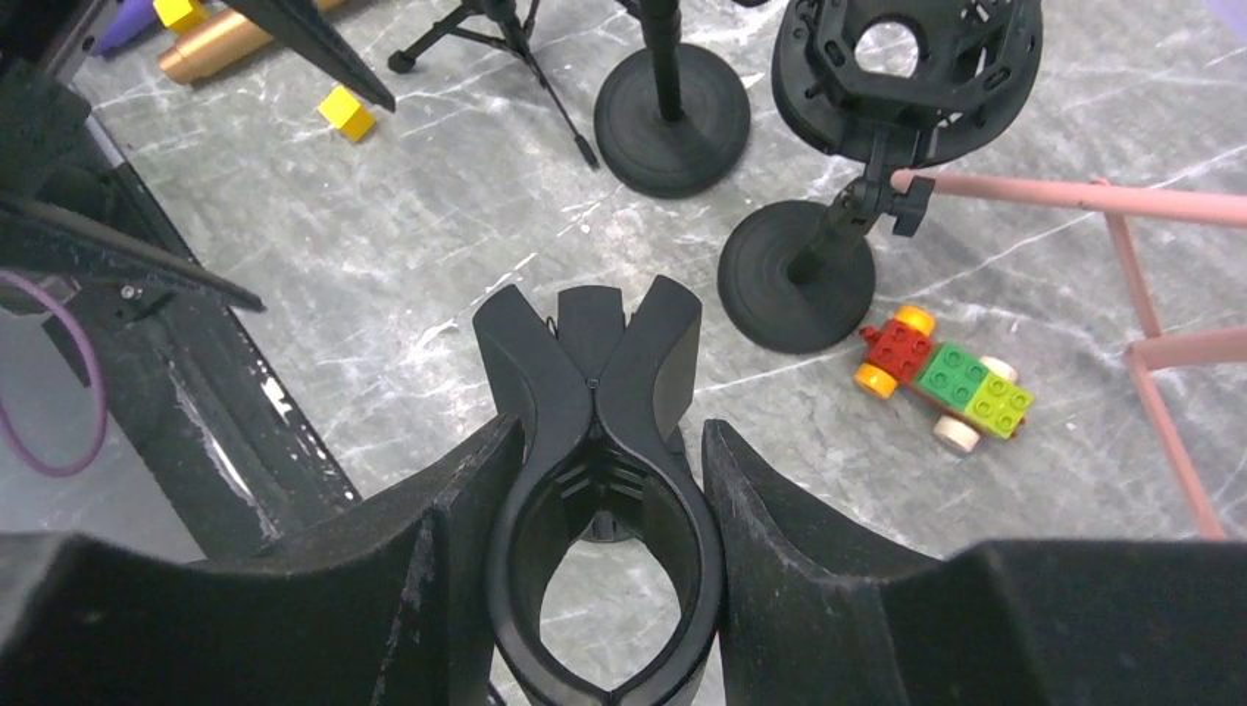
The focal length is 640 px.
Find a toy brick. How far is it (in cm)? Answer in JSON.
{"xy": [955, 374], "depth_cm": 40.2}
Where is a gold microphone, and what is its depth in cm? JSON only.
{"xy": [227, 37], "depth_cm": 48.7}
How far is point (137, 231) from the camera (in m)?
0.498
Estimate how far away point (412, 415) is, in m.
0.476
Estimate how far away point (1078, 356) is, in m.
0.442
